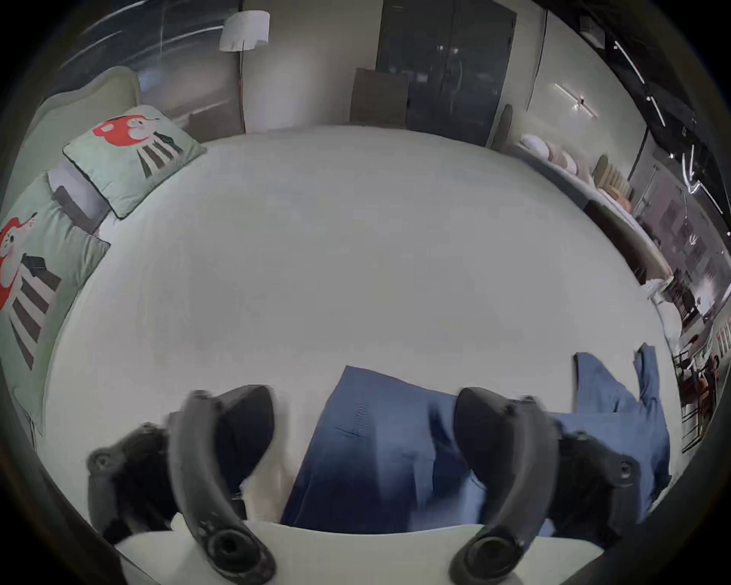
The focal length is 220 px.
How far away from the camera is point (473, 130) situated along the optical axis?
74.44 inches

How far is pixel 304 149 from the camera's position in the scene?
0.462 m

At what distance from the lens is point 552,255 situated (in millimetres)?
275

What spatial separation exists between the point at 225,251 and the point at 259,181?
201 mm

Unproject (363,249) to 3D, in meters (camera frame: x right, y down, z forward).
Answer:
(-0.004, -0.047, 0.233)

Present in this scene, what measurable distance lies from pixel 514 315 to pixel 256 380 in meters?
0.245

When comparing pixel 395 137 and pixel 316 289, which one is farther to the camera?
pixel 395 137

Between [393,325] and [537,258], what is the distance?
0.870 ft

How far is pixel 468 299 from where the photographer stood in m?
0.201

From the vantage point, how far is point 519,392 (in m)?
0.142

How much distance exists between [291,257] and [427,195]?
0.817 ft

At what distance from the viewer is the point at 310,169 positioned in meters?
0.373

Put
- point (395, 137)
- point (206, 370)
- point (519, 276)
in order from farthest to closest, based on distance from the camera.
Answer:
point (395, 137), point (519, 276), point (206, 370)

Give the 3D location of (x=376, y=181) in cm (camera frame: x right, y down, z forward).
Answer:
(1.8, -19.6, 35.1)

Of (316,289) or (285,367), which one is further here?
(316,289)

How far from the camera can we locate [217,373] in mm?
136

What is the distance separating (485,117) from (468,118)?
0.234 metres

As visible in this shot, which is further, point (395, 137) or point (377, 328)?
point (395, 137)

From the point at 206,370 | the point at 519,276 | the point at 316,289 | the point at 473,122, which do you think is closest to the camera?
the point at 206,370

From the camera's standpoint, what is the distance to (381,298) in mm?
194

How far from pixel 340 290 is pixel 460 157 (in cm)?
62.1

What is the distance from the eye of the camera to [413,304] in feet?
0.631

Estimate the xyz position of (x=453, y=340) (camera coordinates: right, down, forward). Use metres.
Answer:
(0.074, 0.041, 0.172)
